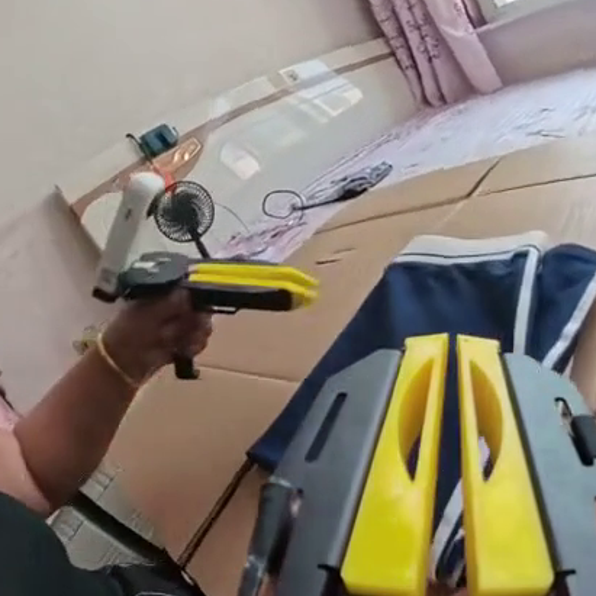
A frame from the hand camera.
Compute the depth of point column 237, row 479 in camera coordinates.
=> It's 70.4 centimetres away.
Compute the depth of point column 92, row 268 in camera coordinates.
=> It's 261.2 centimetres away.
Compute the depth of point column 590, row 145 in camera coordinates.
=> It's 103.1 centimetres away.
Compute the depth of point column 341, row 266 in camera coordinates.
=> It's 131.6 centimetres away.
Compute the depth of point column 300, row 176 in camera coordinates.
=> It's 322.7 centimetres away.
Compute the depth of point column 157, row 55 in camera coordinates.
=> It's 286.4 centimetres away.
